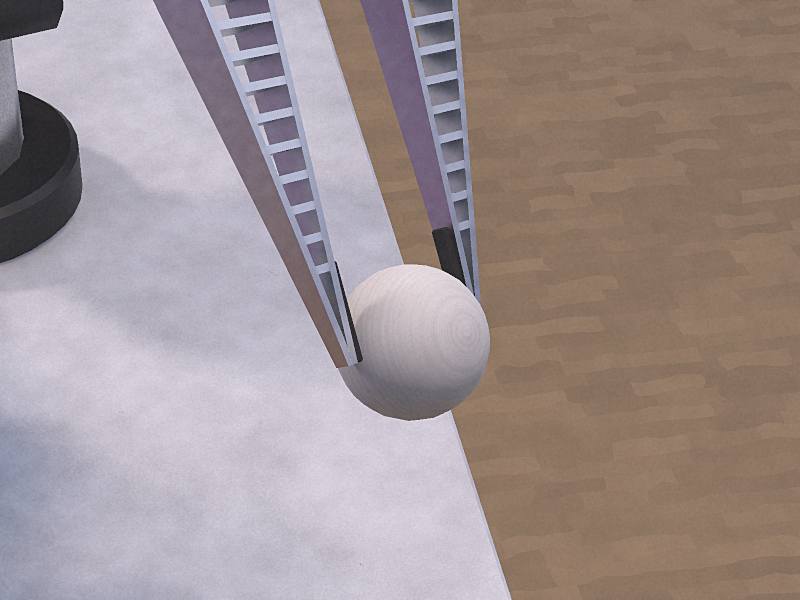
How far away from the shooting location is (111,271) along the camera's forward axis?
1.063 meters

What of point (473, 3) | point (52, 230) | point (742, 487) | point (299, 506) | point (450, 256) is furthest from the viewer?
point (473, 3)

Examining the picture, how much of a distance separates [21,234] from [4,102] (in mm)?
70

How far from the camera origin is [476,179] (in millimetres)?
2674

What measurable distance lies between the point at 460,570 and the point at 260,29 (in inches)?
16.74

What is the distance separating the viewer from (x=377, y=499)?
0.929 metres

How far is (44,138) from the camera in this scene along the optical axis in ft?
3.607

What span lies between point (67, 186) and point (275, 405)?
0.193 meters

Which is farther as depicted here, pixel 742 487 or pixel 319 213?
pixel 742 487

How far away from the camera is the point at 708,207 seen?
2632mm

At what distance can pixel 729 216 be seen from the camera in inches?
103.01

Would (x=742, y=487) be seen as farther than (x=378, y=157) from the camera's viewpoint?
No

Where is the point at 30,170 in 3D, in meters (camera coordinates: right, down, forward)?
(-0.200, -0.070, 1.075)

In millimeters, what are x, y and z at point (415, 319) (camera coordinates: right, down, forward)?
(4, 5, 525)

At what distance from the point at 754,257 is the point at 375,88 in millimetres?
626

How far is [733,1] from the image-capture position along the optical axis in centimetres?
306.3

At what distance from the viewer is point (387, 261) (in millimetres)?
1074
